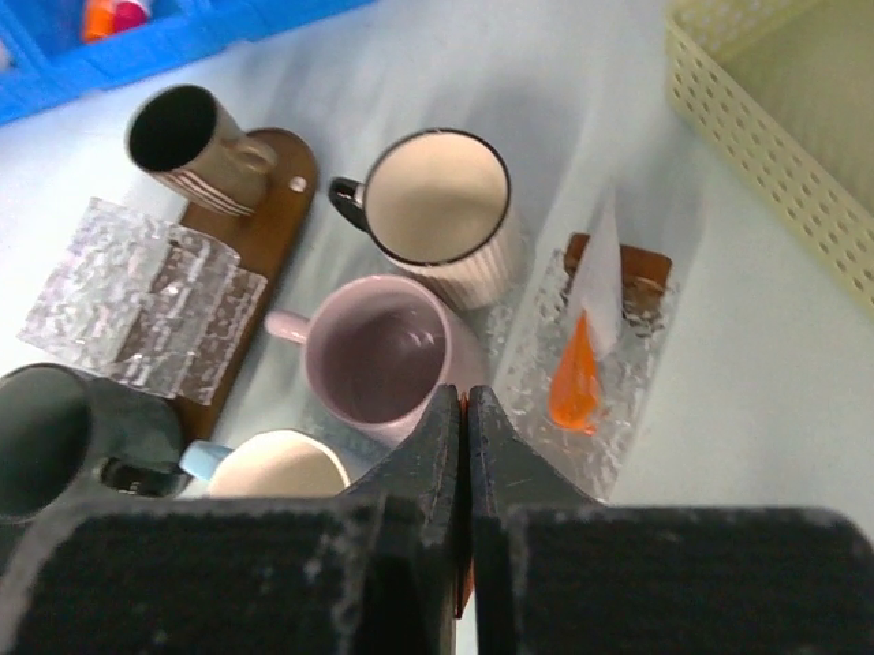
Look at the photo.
Q1. Tell me the width of the brown mug located at (170,128) in the real world. Use centimetres. Answer in JSON.
A1. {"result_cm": 6.1}

